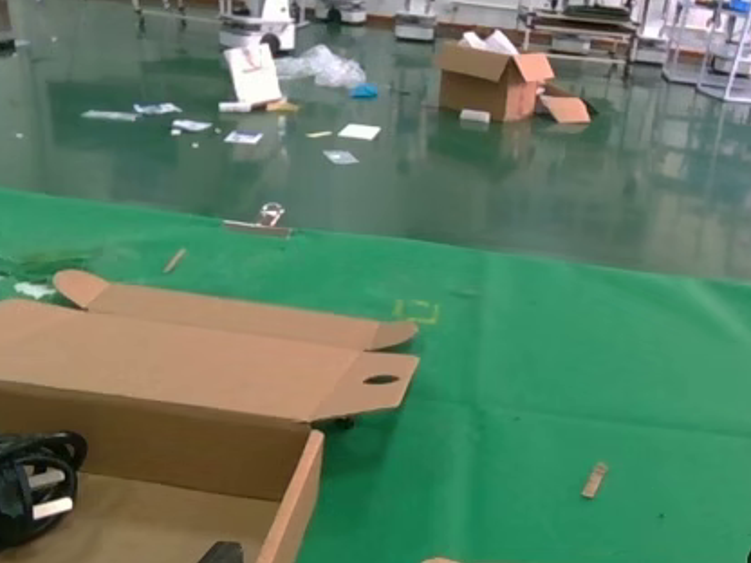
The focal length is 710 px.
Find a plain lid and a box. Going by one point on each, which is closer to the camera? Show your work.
Plain lid: at (98, 296), depth ≈ 58.5 cm
Box: at (482, 80), depth ≈ 399.8 cm
Depths: 58.5 < 399.8
Answer: plain lid
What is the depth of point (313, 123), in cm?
377.4
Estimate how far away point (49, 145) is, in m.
3.14
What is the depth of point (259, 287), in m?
0.64
